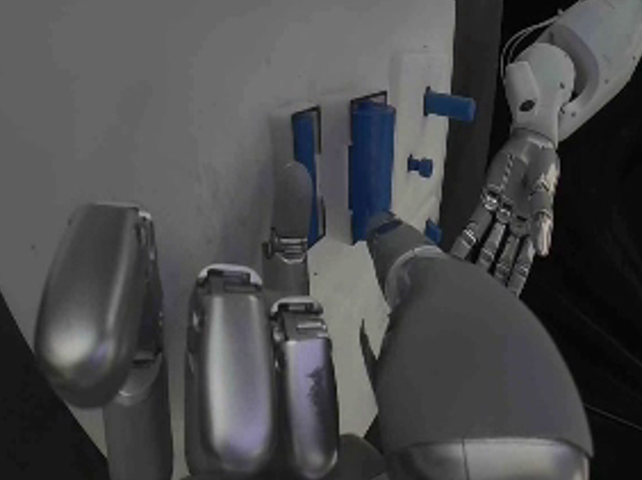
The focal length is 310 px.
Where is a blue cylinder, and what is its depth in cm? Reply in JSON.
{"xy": [372, 123], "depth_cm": 14.6}
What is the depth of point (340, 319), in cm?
22.6
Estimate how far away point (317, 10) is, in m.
0.13
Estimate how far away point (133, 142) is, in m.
0.08
